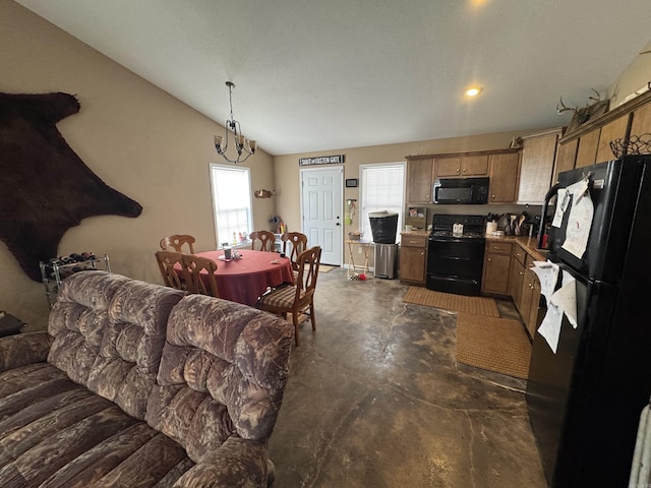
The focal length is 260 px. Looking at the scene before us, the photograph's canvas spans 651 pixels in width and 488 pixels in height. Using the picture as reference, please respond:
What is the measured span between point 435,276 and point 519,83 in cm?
258

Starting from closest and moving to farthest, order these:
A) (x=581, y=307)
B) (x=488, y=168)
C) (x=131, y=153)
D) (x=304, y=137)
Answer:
(x=581, y=307) < (x=131, y=153) < (x=488, y=168) < (x=304, y=137)

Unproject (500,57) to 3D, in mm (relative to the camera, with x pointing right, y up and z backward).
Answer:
(1584, 1685, -2312)

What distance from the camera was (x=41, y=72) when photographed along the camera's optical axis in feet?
7.97

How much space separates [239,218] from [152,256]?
1.77 metres

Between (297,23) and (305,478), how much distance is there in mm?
3230

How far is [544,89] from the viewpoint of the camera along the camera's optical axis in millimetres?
2721

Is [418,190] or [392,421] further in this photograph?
[418,190]

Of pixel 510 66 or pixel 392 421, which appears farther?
pixel 510 66

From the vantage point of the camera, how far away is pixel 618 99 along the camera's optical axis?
2.38 m

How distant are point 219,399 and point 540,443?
183 centimetres

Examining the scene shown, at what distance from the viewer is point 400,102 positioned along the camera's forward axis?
125 inches

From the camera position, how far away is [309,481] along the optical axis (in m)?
1.39

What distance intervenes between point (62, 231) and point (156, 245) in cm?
95

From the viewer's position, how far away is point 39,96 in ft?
7.88

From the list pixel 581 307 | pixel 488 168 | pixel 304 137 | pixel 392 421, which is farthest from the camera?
pixel 304 137

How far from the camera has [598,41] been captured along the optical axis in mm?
2066

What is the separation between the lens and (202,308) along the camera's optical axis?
1237 millimetres

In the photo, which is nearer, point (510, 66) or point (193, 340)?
point (193, 340)

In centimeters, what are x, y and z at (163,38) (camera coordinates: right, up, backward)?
(-156, 198, -246)

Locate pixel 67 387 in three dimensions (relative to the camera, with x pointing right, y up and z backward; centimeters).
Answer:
(-145, -81, -144)

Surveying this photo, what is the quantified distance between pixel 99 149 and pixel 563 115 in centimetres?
551

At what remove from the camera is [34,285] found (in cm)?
247
